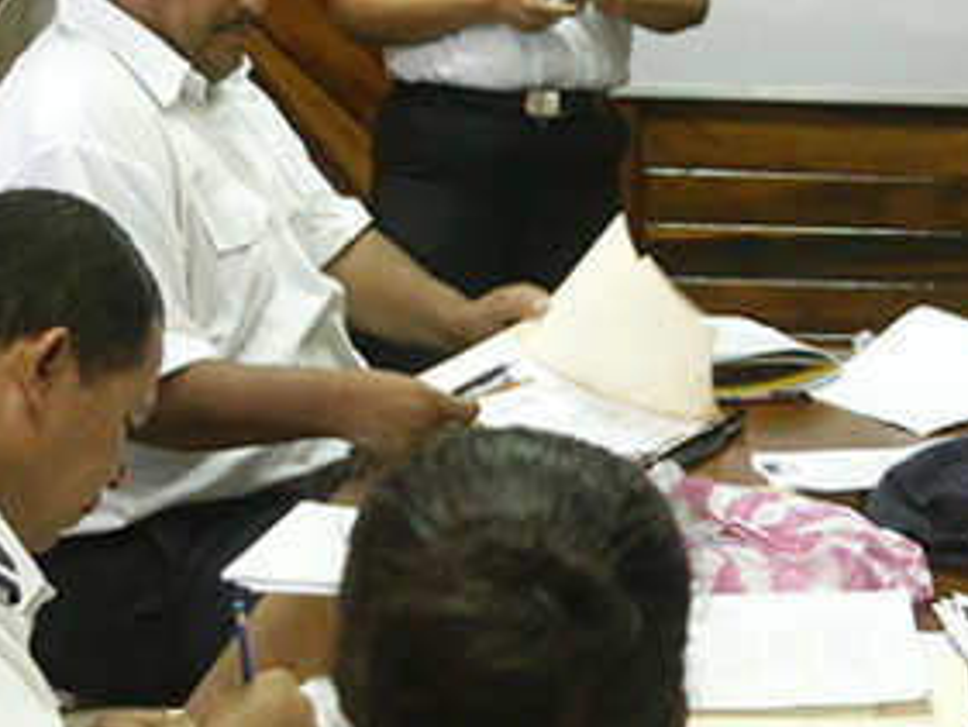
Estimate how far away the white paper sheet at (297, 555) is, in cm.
151.0
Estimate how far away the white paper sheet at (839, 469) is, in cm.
187.4
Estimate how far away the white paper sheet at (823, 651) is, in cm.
139.4
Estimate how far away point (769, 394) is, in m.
2.178
